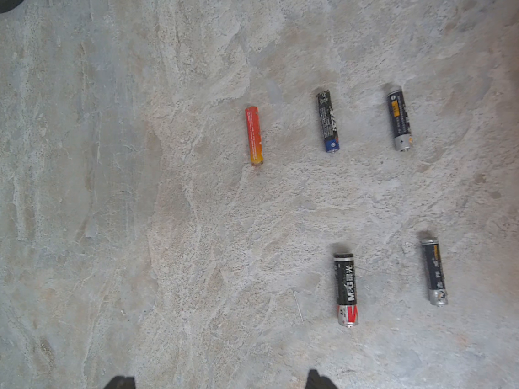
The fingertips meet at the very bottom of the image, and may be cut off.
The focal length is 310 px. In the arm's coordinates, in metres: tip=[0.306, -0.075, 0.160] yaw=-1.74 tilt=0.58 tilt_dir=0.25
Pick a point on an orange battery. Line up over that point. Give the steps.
Orange battery: at (254, 132)
Going straight down, the gripper lands at: (274, 290)
Error right in the image ≈ -0.014 m
Error up in the image ≈ 0.115 m
Image right, in the arm's axes = (cos(yaw), sin(yaw)) = (cos(-1.74), sin(-1.74)) = (-0.168, -0.986)
Image up, in the arm's axes = (-sin(yaw), cos(yaw)) = (0.986, -0.168)
Move = error right × image right + error up × image up = -0.014 × (-0.168, -0.986) + 0.115 × (0.986, -0.168) = (0.116, -0.006) m
Goal = tip + move = (0.306, -0.075) + (0.116, -0.006) = (0.422, -0.081) m
Distance to move = √(0.116² + (-0.006)²) = 0.116 m
Lined up to begin with (within 0.02 m)? 0.116 ≥ 0.02, so no
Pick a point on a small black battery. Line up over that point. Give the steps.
Small black battery: at (345, 269)
Going straight down, the gripper lands at: (274, 290)
Error right in the image ≈ 0.051 m
Error up in the image ≈ 0.019 m
Image right, in the arm's axes = (cos(yaw), sin(yaw)) = (cos(-1.74), sin(-1.74)) = (-0.168, -0.986)
Image up, in the arm's axes = (-sin(yaw), cos(yaw)) = (0.986, -0.168)
Move = error right × image right + error up × image up = 0.051 × (-0.168, -0.986) + 0.019 × (0.986, -0.168) = (0.010, -0.053) m
Goal = tip + move = (0.306, -0.075) + (0.010, -0.053) = (0.316, -0.128) m
Distance to move = √(0.010² + (-0.053)²) = 0.054 m
Lined up to begin with (within 0.02 m)? 0.054 ≥ 0.02, so no
